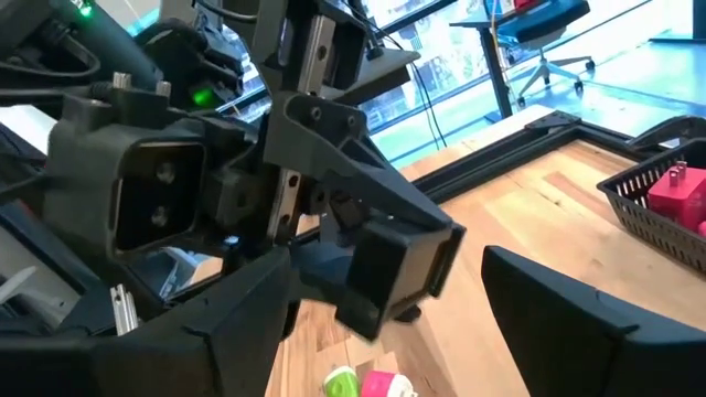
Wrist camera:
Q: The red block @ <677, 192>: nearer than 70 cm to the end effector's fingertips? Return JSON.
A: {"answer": true}
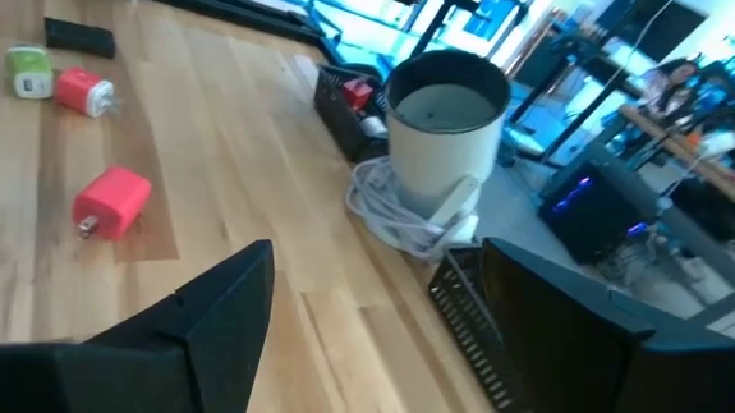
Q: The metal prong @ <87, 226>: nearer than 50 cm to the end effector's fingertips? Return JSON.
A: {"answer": true}
